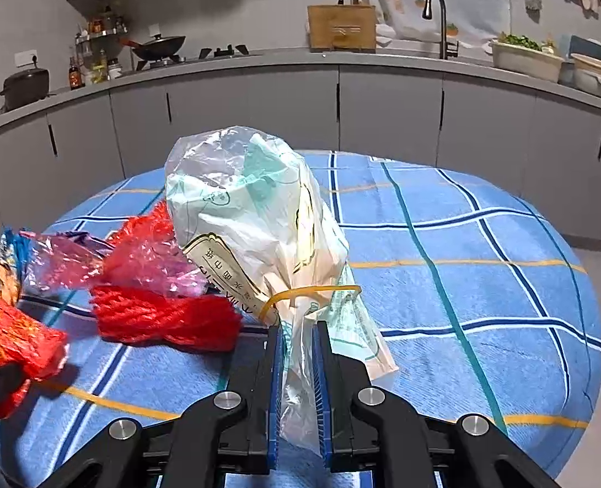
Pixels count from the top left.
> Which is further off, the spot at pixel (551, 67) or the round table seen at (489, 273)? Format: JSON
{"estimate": "spot at pixel (551, 67)"}
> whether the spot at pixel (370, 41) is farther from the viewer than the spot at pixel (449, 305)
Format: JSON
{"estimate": true}
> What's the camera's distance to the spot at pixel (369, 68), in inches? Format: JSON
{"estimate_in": 48.6}
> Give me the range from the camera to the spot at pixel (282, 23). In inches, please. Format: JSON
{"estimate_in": 66.0}
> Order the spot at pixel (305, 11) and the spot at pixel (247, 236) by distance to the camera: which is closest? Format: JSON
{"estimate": "spot at pixel (247, 236)"}
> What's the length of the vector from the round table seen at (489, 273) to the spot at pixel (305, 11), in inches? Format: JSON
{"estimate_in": 75.4}
